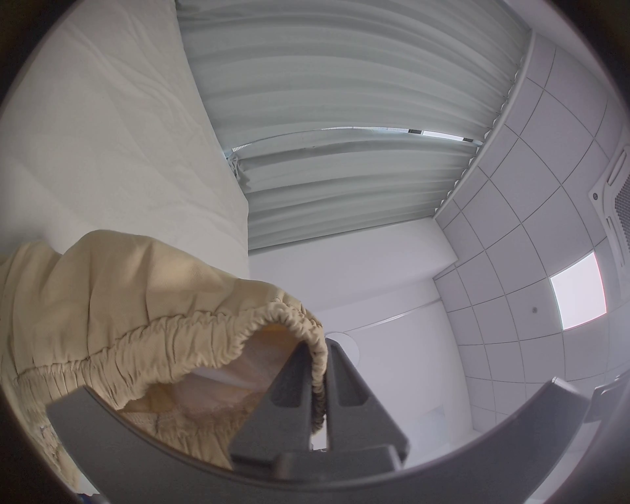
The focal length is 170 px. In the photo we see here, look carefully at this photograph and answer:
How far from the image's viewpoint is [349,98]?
0.847m

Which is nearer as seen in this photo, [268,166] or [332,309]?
[268,166]

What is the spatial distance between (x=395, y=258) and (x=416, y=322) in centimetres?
121.4

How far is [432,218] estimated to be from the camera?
2391 millimetres

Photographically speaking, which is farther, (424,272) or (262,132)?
(424,272)

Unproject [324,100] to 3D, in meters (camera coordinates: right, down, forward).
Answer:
(0.056, -0.948, 0.845)

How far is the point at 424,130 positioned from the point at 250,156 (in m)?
1.429

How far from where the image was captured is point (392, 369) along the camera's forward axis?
83.00 inches

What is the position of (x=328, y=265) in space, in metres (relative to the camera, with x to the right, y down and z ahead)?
(0.173, 0.166, 2.126)

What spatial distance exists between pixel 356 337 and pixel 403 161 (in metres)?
2.308

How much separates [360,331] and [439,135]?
2.593 m

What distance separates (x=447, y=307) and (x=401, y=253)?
147.3 centimetres

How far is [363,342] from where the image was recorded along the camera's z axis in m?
2.290

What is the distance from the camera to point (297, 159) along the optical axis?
117.2cm

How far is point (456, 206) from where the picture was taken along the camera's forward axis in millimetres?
1924

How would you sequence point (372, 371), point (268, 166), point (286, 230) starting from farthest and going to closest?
point (372, 371) → point (286, 230) → point (268, 166)

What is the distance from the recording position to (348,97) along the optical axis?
841 mm

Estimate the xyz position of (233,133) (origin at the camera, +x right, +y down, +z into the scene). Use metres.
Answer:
(-0.539, -0.783, 0.912)

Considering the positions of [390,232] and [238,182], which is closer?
[238,182]

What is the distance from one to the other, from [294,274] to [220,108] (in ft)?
5.859

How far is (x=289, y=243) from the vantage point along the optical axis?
2.202 meters

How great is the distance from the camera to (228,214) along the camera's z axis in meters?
0.963

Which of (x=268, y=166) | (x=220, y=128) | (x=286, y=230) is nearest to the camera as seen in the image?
(x=220, y=128)
